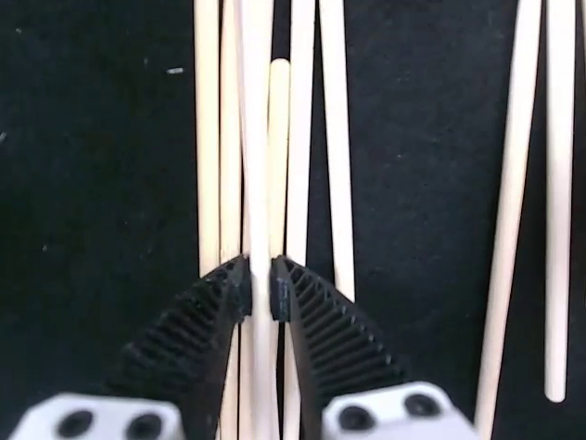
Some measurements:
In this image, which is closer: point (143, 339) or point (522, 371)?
Point (143, 339)
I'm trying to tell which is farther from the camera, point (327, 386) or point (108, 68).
Point (108, 68)
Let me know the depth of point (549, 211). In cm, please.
12.2cm
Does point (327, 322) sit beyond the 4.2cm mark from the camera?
Yes
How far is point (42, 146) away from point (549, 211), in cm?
14.4cm
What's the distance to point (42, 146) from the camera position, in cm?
11.5cm
